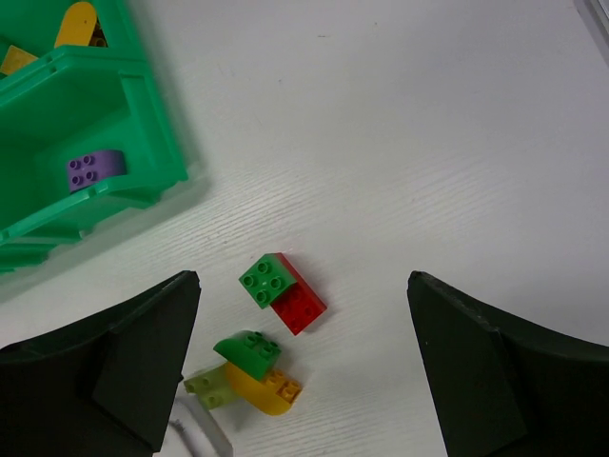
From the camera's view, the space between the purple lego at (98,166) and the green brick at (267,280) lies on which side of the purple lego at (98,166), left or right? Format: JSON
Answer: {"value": "right"}
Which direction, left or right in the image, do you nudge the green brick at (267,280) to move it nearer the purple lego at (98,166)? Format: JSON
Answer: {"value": "left"}
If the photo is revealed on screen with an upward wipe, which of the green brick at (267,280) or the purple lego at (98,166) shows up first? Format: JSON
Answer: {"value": "the green brick"}
